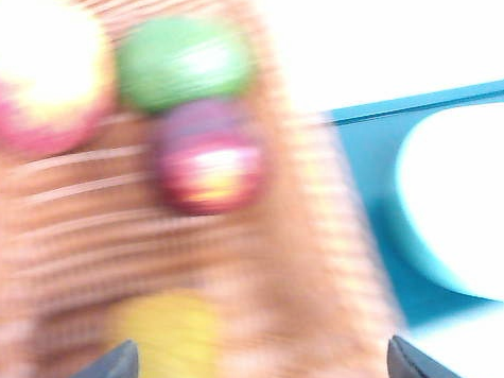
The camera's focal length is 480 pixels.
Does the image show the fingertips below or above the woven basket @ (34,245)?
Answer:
below
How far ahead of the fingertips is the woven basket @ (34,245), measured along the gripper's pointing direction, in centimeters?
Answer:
13.5
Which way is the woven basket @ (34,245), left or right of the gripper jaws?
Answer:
left
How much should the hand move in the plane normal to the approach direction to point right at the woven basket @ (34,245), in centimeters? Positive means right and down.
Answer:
[-12.4, 2.4]
